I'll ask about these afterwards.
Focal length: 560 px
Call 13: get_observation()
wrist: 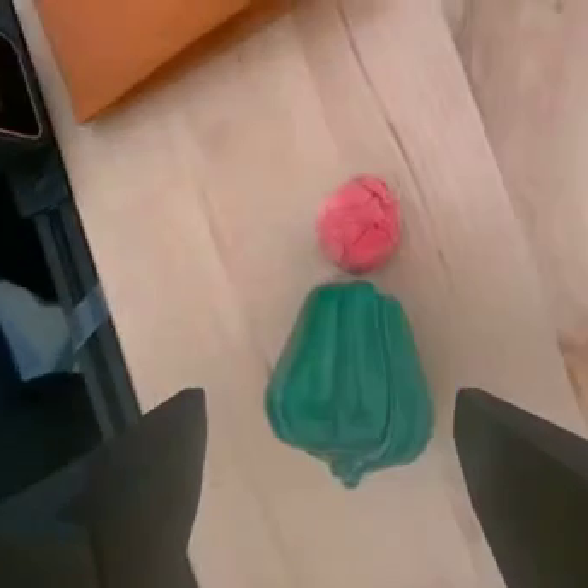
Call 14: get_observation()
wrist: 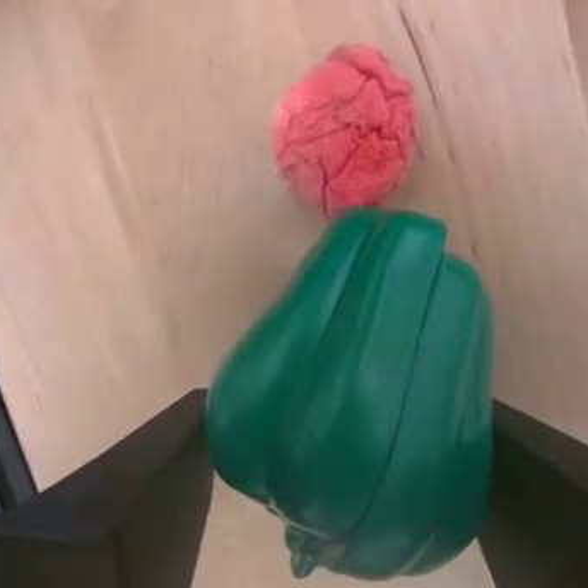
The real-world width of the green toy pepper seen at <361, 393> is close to 4.2 cm.
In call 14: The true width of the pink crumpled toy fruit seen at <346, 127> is 2.8 cm.
